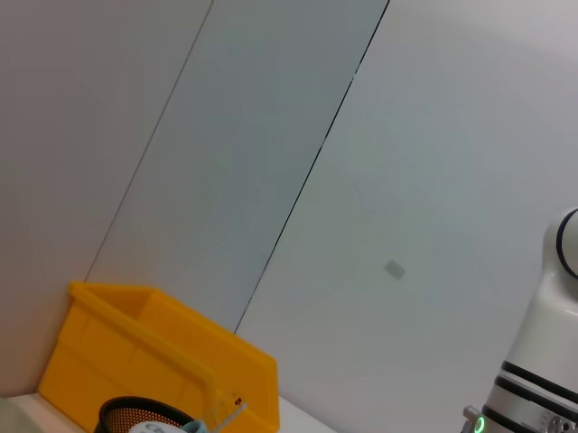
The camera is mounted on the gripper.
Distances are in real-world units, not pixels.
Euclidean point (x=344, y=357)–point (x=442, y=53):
51 centimetres
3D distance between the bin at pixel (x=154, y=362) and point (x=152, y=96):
25 centimetres
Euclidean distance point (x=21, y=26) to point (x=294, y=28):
39 centimetres
